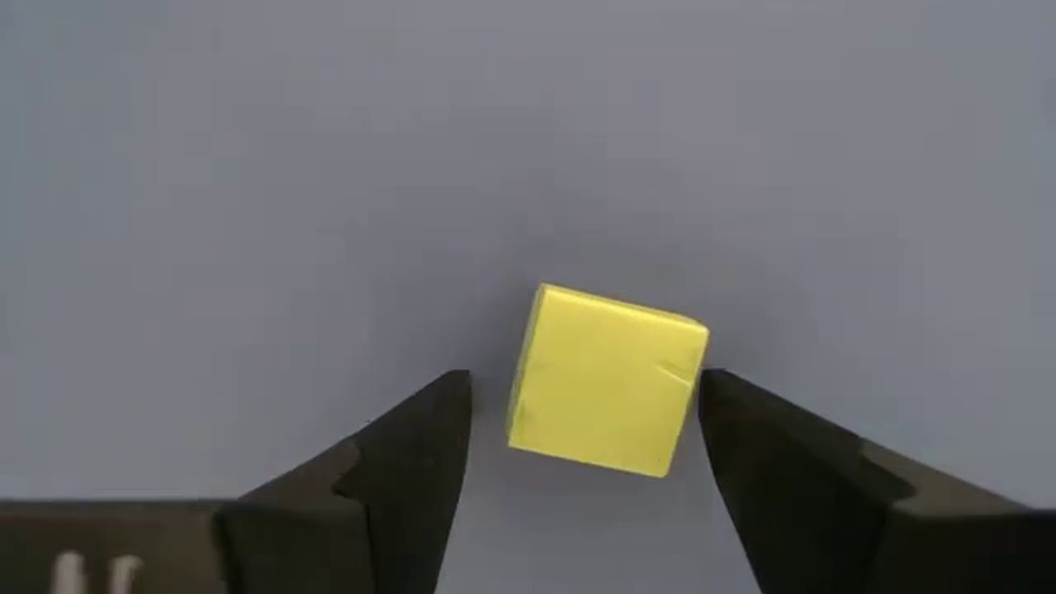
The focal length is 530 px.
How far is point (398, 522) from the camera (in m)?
0.063
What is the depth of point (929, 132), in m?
0.102
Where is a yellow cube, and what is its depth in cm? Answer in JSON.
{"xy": [603, 380], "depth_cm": 8.8}
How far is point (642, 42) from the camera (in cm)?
9.5
